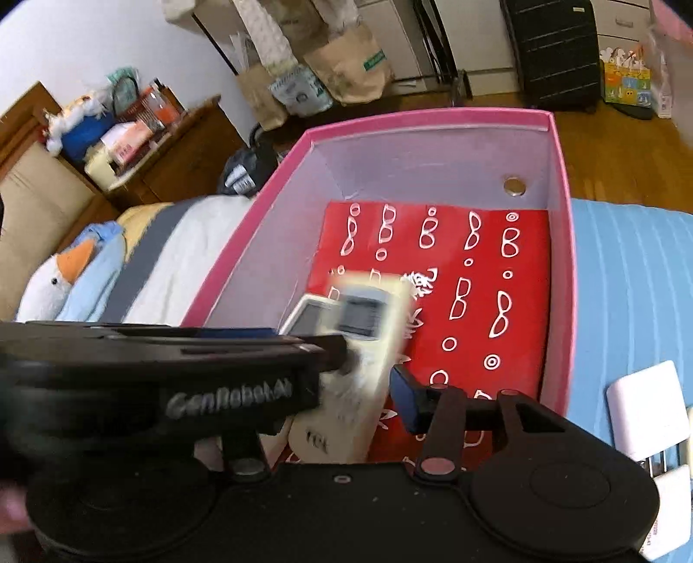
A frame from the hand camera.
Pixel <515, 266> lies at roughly 19.8cm from the camera.
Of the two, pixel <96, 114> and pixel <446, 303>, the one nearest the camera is pixel <446, 303>.
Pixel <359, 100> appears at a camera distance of 110.1cm.
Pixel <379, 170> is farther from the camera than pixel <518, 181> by 5.4cm.
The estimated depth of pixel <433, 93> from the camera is 125.7cm.
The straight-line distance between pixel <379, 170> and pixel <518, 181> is 12.0cm.
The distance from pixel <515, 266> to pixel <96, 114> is 109.5cm.
